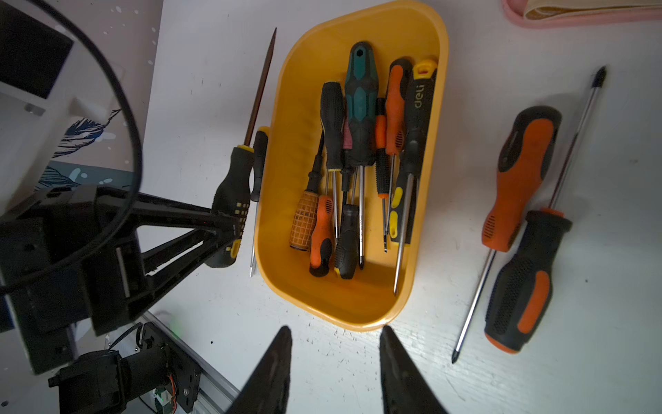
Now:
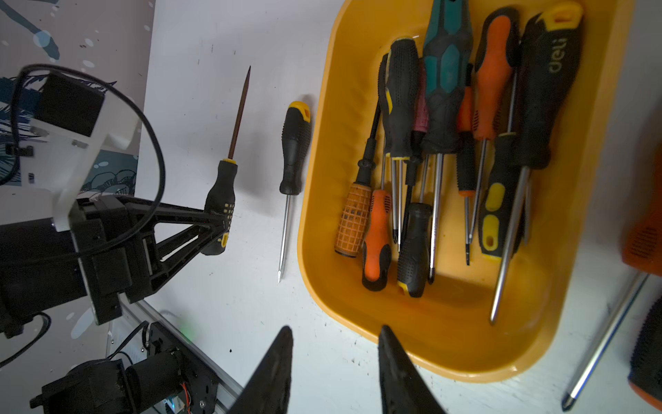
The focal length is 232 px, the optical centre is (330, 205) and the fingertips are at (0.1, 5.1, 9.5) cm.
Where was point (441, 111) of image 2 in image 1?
[358, 134]
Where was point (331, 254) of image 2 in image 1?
[286, 249]
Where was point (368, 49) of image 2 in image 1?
[314, 86]
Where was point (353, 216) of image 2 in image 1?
[302, 217]
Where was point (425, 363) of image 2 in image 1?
[348, 325]
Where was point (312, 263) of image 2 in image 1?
[267, 256]
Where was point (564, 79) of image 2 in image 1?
[425, 113]
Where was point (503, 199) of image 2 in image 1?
[401, 199]
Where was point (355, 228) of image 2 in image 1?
[304, 226]
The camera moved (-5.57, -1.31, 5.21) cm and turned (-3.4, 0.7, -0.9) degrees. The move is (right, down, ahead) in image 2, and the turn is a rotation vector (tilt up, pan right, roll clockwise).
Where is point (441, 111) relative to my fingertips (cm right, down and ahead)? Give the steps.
Match in image 1: (358, 134)
Lens distortion: small
With the camera's turn undone = (358, 134) rotated by (3.4, -0.7, 0.9) degrees = (357, 119)
Shift in x = 357 − 441 = -84 px
Pixels from centre = 357 − 330 = 27 px
Depth = (focal length × move right − pixels from centre × move ahead) / shift = (232 × (-5.57) − 27 × 5.21) / (-84) = (-1292.24 − 140.67) / (-84) = -1432.91 / (-84) = 17.1 cm
Right of the camera ≈ 8.1 cm
Down from the camera ≈ -6.4 cm
Offset = (right, down, depth) − fingertips = (8.1, -6.4, 17.1) − (0.1, 5.1, 9.5) = (8.0, -11.5, 7.6) cm
Is that point where the fingertips would close? no
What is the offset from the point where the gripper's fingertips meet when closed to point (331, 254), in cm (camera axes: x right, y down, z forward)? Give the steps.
Match in image 1: (286, 249)
Lens distortion: small
With the camera's turn undone = (286, 249) rotated by (3.4, -0.7, 0.9) degrees = (283, 234)
Shift in x = 283 − 331 = -48 px
Pixels from centre = 283 − 330 = -47 px
Depth = (focal length × move right − pixels from centre × move ahead) / shift = (232 × (-5.57) − (-47) × 5.21) / (-48) = (-1292.24 − (-244.87)) / (-48) = -1047.37 / (-48) = 21.8 cm
Right of the camera ≈ 0.1 cm
Down from the camera ≈ 4.3 cm
Offset = (right, down, depth) − fingertips = (0.1, 4.3, 21.8) − (0.1, 5.1, 9.5) = (0.0, -0.8, 12.3) cm
Is that point where the fingertips would close? no
